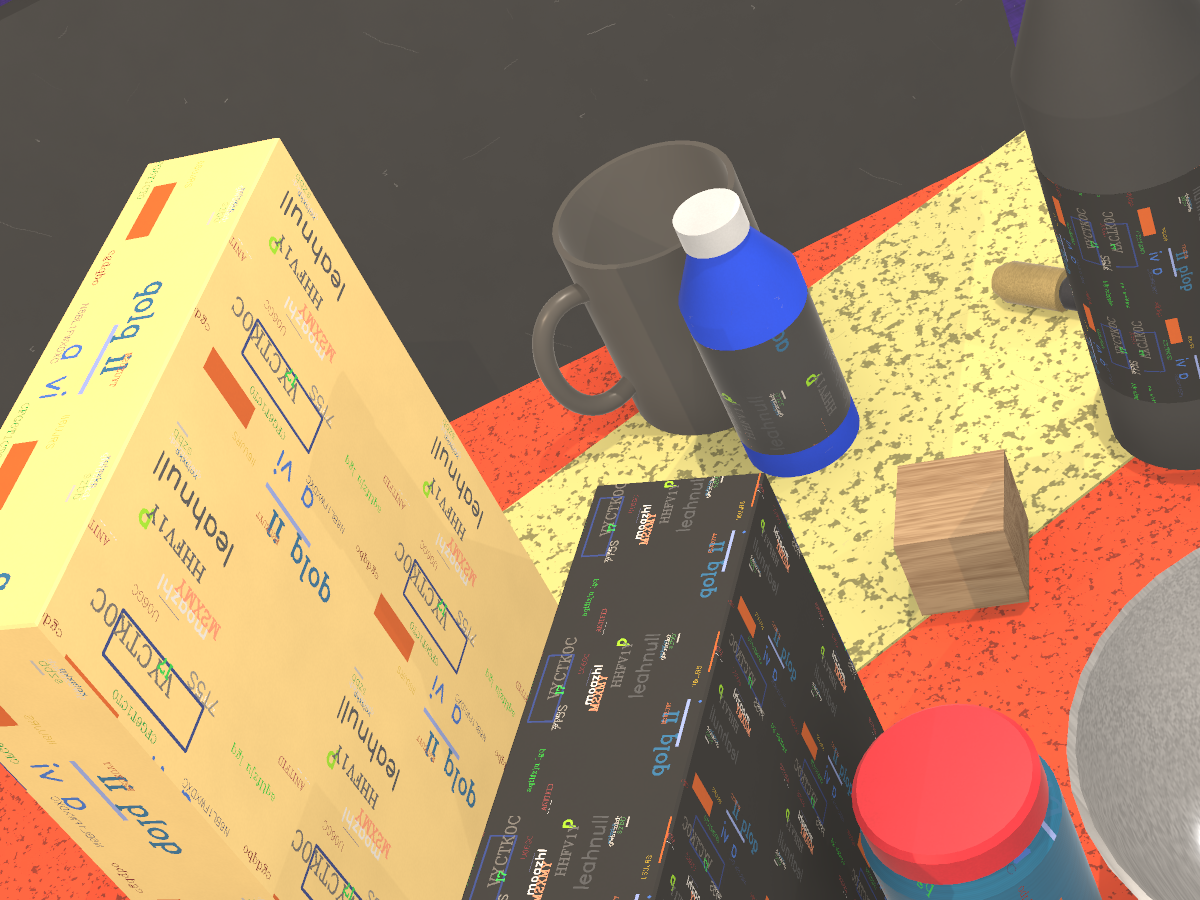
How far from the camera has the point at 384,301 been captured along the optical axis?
1.387 meters

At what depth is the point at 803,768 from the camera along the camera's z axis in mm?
620

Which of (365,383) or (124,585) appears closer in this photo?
(124,585)

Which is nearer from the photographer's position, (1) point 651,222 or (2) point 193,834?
(2) point 193,834

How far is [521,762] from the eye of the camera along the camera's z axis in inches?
22.18

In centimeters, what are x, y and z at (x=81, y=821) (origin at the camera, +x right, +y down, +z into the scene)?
(-15.5, 11.1, 59.6)

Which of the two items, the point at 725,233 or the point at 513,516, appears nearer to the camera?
the point at 725,233

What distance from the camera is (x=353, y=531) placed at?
0.673 m

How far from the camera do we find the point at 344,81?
4.200 feet

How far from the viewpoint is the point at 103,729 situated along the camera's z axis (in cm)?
55.4

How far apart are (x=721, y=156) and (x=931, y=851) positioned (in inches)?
16.37

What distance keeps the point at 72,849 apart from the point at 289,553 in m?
0.350

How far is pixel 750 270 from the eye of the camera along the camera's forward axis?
0.841 m

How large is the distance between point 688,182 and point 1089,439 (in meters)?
0.229

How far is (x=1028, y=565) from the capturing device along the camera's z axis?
82.0cm

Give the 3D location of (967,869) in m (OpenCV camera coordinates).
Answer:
(0.108, 0.123, 0.586)

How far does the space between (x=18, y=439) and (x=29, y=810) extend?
41.1cm
